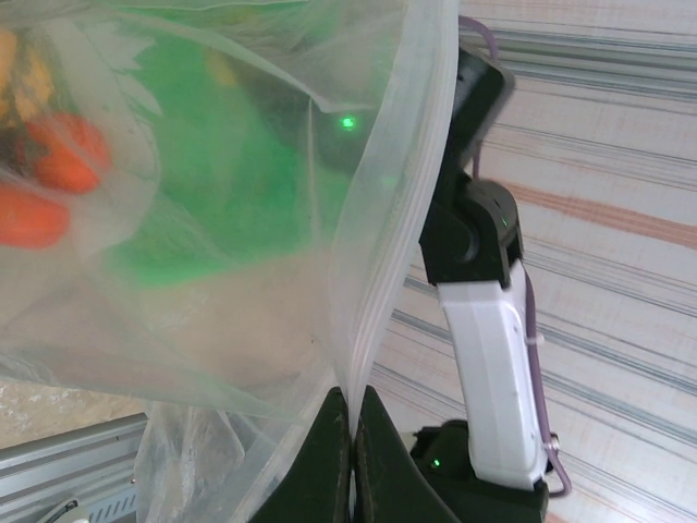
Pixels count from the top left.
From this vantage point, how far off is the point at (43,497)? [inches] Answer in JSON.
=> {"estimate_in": 16.4}
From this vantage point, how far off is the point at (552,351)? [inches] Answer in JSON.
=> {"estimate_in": 29.0}
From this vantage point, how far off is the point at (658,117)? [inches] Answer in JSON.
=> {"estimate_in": 27.8}
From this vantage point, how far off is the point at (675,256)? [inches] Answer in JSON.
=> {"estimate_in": 26.8}
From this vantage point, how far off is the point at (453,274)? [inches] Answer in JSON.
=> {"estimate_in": 11.8}
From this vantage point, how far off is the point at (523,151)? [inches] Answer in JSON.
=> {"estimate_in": 31.1}
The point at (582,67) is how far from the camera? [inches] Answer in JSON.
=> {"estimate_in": 29.5}
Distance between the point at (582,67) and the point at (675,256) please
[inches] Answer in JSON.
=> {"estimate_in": 14.3}
